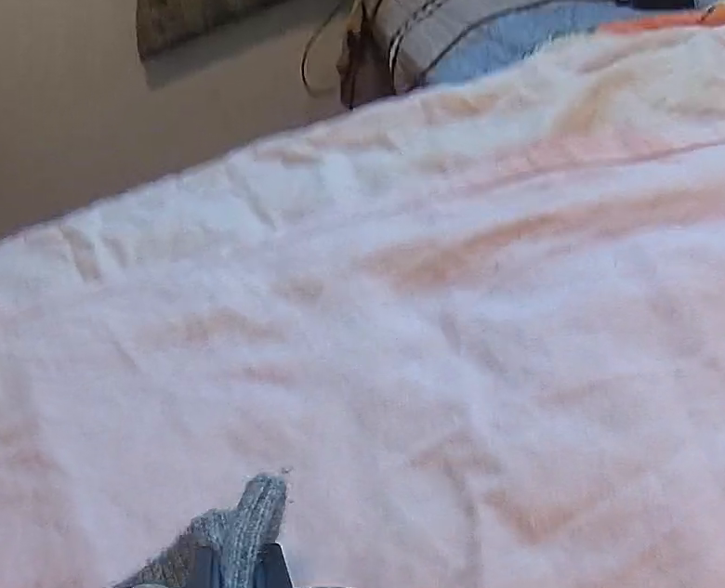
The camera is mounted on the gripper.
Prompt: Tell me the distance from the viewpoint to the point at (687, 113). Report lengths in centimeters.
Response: 32.8 centimeters

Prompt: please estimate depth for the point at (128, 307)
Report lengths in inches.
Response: 14.0 inches

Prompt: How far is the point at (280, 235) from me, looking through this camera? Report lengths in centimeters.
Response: 36.5 centimeters

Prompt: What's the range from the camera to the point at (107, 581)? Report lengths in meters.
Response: 0.208 meters

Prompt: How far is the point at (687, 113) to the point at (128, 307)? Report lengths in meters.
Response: 0.316 meters

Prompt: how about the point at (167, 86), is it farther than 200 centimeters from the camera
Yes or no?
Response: no

